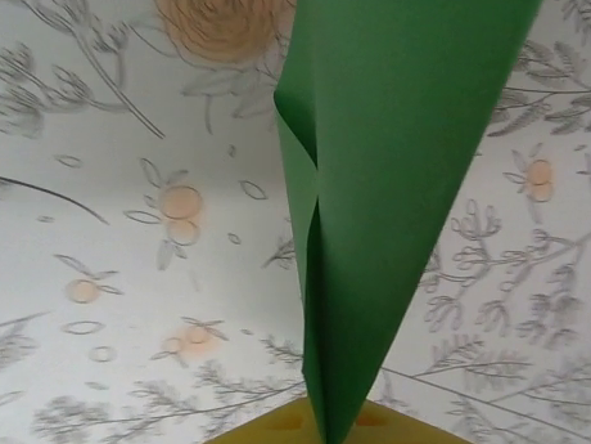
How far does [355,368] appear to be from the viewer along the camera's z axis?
70 mm

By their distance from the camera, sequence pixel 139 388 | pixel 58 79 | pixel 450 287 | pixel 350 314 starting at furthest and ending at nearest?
pixel 450 287, pixel 139 388, pixel 58 79, pixel 350 314

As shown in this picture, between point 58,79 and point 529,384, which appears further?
point 529,384

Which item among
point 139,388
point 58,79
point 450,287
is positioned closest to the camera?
point 58,79

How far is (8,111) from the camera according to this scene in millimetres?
153

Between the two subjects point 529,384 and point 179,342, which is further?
point 529,384

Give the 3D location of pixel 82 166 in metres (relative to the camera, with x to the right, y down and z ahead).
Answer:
(-0.066, -0.017, 0.160)

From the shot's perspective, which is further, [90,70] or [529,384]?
[529,384]

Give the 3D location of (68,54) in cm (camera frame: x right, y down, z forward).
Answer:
(-6.8, -5.0, 15.4)

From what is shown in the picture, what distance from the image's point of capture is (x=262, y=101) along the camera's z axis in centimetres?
16.8

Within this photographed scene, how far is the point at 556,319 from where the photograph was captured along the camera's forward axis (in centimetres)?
21.1

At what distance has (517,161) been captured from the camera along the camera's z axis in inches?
7.63

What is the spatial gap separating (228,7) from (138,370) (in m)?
0.124

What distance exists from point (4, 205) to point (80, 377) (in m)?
0.061

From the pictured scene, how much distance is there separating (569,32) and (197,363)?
188mm

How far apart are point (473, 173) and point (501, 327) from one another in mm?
67

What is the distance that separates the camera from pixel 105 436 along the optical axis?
17.6 cm

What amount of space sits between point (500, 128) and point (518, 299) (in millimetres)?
72

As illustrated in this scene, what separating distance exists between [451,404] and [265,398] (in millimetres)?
80

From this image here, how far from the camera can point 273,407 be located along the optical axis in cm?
18.8

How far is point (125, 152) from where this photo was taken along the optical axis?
16.2cm

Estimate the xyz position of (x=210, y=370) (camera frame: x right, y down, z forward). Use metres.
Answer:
(-0.030, 0.053, 0.180)

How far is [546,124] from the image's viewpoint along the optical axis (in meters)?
0.194
